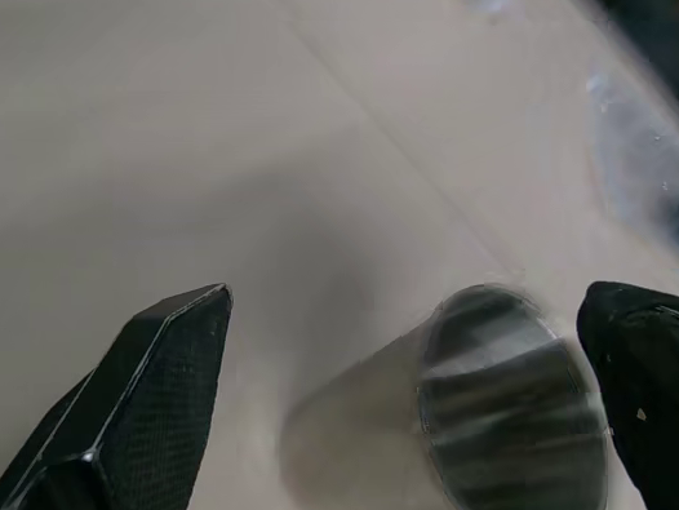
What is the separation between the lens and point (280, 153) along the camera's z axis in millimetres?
211

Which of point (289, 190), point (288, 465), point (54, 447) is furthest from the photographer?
point (289, 190)

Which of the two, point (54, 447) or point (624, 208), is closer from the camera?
point (54, 447)

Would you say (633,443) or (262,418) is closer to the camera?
(633,443)

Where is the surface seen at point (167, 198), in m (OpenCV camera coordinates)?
(-0.057, -0.019, 0.169)

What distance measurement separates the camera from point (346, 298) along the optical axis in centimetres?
18.7

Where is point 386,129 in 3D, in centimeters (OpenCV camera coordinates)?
(2.4, -6.4, 26.1)

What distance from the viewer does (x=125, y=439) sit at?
62mm

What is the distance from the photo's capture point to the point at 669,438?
2.71 inches

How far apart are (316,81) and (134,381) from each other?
0.210 metres

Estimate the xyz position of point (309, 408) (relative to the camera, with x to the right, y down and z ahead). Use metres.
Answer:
(-0.009, 0.046, 0.154)

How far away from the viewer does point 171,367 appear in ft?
0.240

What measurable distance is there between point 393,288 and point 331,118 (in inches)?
3.55

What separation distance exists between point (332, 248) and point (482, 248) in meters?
0.096

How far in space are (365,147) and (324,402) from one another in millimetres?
132

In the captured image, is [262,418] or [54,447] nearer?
[54,447]

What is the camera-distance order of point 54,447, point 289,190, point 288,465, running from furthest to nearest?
point 289,190, point 288,465, point 54,447

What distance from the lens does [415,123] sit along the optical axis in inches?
10.90

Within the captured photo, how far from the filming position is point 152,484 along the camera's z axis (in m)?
0.067

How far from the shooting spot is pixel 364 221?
0.718 ft

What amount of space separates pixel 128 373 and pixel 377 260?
0.494ft

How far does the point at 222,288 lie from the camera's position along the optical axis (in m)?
0.099

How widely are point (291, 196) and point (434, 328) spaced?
0.091 metres
